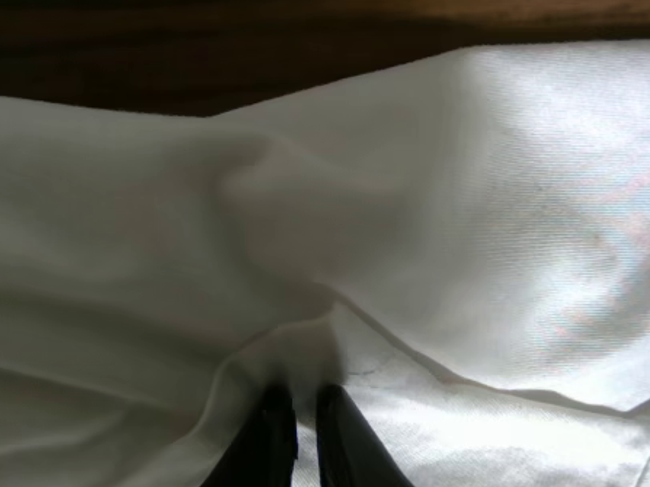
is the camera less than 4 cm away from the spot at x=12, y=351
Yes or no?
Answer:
No
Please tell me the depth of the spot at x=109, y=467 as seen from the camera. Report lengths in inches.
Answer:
3.6
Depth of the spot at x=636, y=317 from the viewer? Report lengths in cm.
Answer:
11.5
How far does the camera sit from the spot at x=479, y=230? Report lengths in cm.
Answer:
9.8
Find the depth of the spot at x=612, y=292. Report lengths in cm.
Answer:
11.2
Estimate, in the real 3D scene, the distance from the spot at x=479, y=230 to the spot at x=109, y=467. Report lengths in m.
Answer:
0.089
